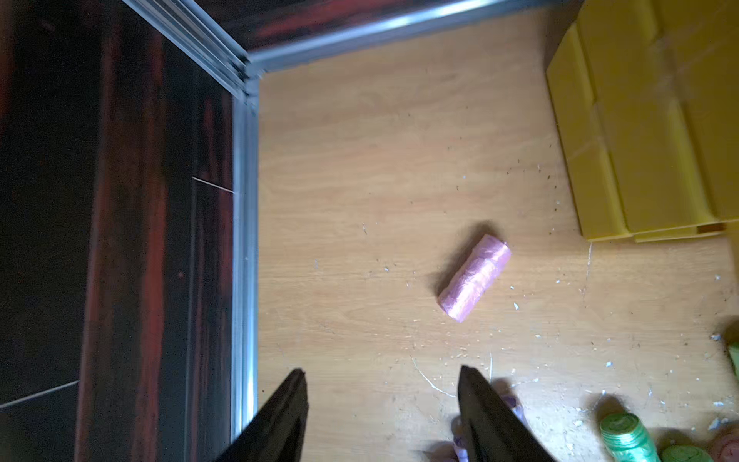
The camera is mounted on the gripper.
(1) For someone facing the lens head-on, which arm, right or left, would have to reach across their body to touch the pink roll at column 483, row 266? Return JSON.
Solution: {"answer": "right"}
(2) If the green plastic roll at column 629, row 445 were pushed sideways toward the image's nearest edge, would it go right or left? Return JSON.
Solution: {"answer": "right"}
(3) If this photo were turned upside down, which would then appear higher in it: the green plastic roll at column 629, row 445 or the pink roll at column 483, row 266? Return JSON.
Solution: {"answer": "the green plastic roll"}
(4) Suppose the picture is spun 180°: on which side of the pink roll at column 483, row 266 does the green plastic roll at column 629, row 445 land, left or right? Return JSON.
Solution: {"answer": "left"}
